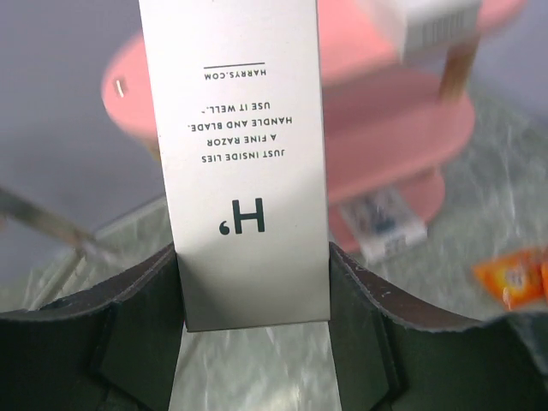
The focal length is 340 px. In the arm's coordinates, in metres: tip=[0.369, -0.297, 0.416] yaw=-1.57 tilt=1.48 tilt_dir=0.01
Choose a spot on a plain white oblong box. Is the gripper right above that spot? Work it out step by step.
Plain white oblong box: pixel (235, 64)
Spot straight below the gripper: (259, 247)
Offset right in the picture ≈ 0.006 m (as if seen from straight overhead; perspective puts the point's pixel left of the landing spot)
Offset up in the picture ≈ 0.026 m
Picture right, in the arm's axes = (cos(yaw), sin(yaw)) = (cos(-1.57), sin(-1.57)) = (0.001, -1.000)
Picture up, in the arm's axes = (-sin(yaw), cos(yaw)) = (1.000, 0.001)
Move = offset right × picture right + offset up × picture up = 0.006 × (0.001, -1.000) + 0.026 × (1.000, 0.001) = (0.026, -0.006) m
Goal = tip + move = (0.369, -0.297) + (0.026, -0.006) = (0.395, -0.303) m
Distance to move = √(0.026² + (-0.006)²) = 0.027 m
Lined up (within 0.02 m)? 0.027 ≥ 0.02, so no
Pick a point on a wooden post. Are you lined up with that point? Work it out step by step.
Wooden post: pixel (455, 76)
Spot straight below the gripper: (259, 247)
Offset right in the picture ≈ 0.203 m
Offset up in the picture ≈ 0.292 m
Picture right, in the arm's axes = (cos(yaw), sin(yaw)) = (cos(-1.57), sin(-1.57)) = (0.001, -1.000)
Picture up, in the arm's axes = (-sin(yaw), cos(yaw)) = (1.000, 0.001)
Move = offset right × picture right + offset up × picture up = 0.203 × (0.001, -1.000) + 0.292 × (1.000, 0.001) = (0.292, -0.203) m
Goal = tip + move = (0.369, -0.297) + (0.292, -0.203) = (0.661, -0.500) m
Distance to move = √(0.292² + (-0.203)²) = 0.356 m
Lined up (within 0.02 m)? 0.356 ≥ 0.02, so no
